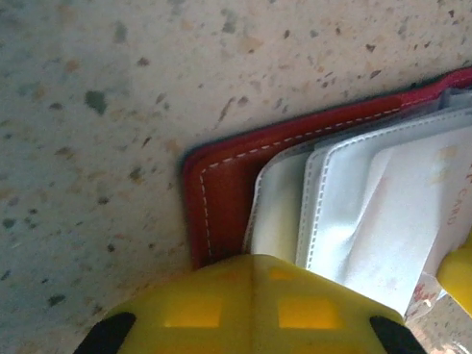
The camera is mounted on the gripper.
<question>What horizontal-and-vertical displacement aligns the gripper with the red cover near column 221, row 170? Measure in cm. Roughly is fine.</question>
<answer>1 cm to the left, then 3 cm up</answer>
